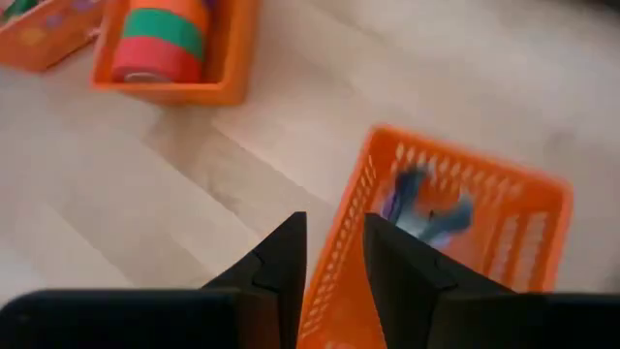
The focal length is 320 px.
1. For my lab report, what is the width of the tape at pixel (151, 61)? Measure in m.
0.031 metres
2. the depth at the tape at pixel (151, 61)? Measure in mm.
225 millimetres
